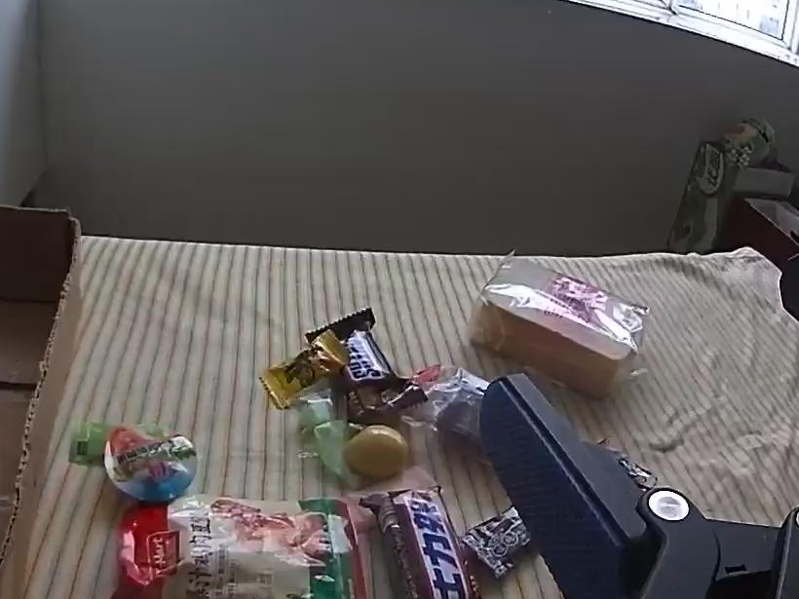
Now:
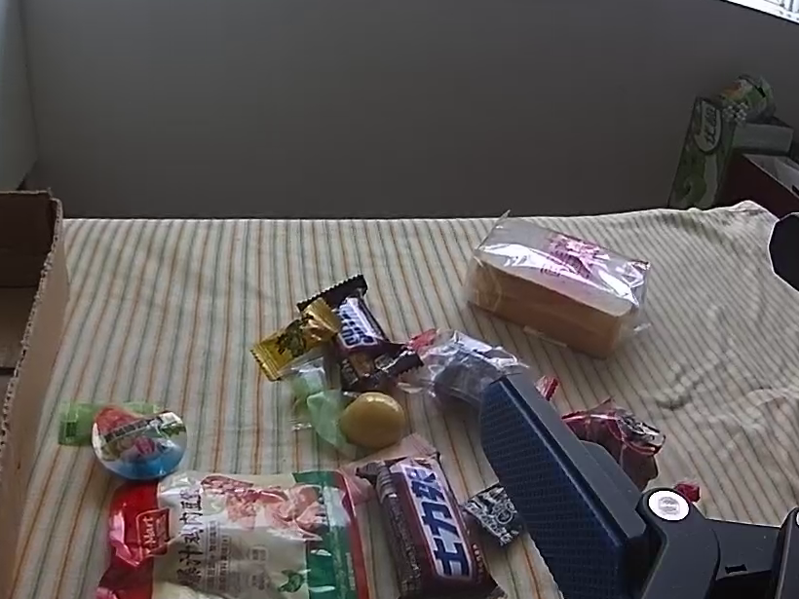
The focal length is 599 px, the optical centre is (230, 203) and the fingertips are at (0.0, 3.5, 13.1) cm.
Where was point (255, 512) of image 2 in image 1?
[263, 537]
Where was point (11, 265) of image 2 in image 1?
[25, 280]
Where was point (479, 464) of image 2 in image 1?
[477, 497]
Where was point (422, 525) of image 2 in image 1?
[423, 556]
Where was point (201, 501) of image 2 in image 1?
[210, 524]
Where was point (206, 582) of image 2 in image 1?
out of view
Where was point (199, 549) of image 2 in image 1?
[208, 571]
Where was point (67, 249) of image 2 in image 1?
[81, 267]
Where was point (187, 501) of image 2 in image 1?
[197, 523]
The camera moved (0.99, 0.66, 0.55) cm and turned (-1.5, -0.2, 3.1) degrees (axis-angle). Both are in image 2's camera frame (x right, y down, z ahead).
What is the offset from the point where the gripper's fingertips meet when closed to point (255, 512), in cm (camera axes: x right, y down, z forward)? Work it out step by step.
In image 1: (263, 537)
Lens distortion: too large to triangulate
Estimated depth ≈ 19.1 cm
Right of the camera ≈ 0.9 cm
Down from the camera ≈ 10.9 cm
From the fingertips = (right, down, depth) − fingertips = (0.9, 10.9, 19.1) − (0.0, 3.5, 13.1) = (0.9, 7.4, 6.0) cm
Between the fingers? no
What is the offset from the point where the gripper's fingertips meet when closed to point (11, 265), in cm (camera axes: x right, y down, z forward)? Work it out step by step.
In image 1: (25, 280)
Lens distortion: too large to triangulate
Estimated depth ≈ 31.7 cm
Right of the camera ≈ -12.2 cm
Down from the camera ≈ 3.5 cm
From the fingertips = (right, down, depth) − fingertips = (-12.2, 3.5, 31.7) − (0.0, 3.5, 13.1) = (-12.2, 0.0, 18.6) cm
Between the fingers? no
